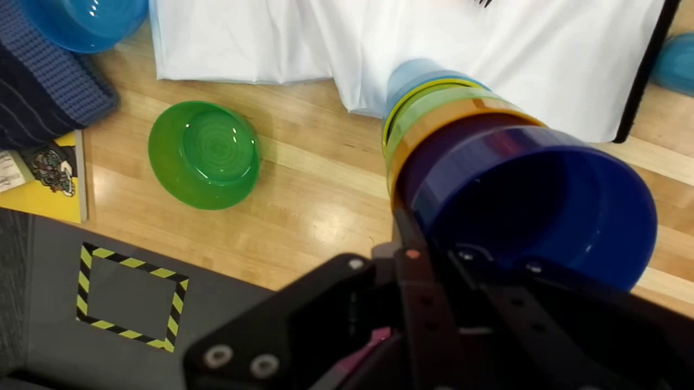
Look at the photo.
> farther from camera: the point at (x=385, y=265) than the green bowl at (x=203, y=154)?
nope
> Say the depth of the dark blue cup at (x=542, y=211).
20.2 centimeters
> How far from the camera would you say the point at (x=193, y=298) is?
182.6 centimeters
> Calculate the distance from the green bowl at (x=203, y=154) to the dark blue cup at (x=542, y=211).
37.8 centimeters
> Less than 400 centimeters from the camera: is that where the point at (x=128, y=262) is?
yep
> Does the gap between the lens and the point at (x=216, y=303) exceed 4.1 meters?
nope
